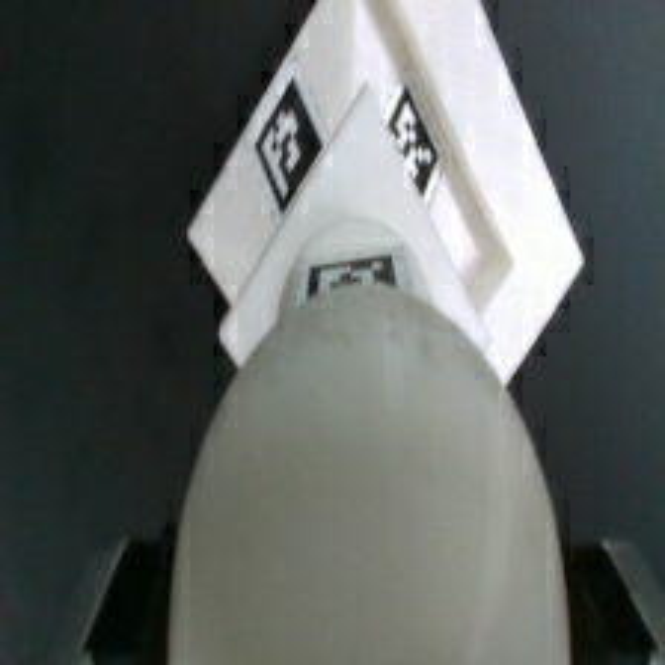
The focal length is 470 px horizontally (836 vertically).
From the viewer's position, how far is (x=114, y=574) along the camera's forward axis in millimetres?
82

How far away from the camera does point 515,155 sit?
0.542ft

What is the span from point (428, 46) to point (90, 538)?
0.182m

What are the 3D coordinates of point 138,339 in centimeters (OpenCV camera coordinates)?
(-8.2, 0.3, 19.3)

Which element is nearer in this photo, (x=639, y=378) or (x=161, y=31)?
(x=161, y=31)

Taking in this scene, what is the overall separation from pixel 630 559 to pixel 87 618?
0.307 feet

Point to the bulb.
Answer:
(357, 446)

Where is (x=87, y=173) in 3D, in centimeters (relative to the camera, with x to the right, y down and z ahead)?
(-9.5, -3.3, 17.9)

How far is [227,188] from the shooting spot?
175mm

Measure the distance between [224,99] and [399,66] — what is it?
0.218 feet

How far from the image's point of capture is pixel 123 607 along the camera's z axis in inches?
3.11

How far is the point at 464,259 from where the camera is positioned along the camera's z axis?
0.613ft

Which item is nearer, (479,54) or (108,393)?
(479,54)

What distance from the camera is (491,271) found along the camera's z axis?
0.591 ft

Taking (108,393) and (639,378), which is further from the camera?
(639,378)

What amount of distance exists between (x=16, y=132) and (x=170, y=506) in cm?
10.2

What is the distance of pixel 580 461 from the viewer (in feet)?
0.740

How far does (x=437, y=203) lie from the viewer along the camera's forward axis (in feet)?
0.592
